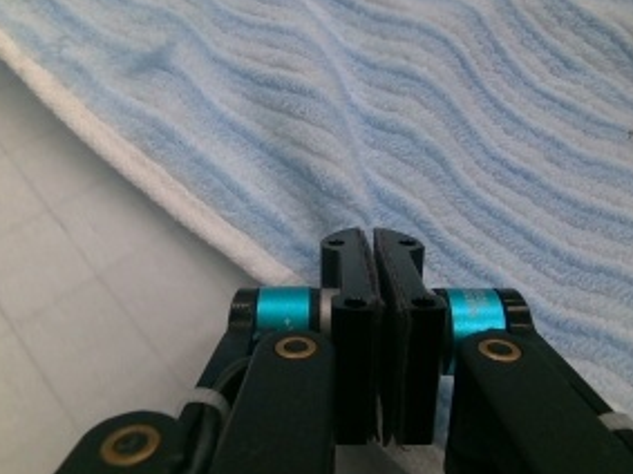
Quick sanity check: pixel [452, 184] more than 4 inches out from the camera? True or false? true
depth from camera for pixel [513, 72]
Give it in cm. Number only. 16.7
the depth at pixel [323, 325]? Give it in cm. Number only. 7.9
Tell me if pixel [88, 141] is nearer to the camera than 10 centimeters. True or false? false
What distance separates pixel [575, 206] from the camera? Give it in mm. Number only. 141
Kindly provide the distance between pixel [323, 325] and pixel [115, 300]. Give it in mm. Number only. 57
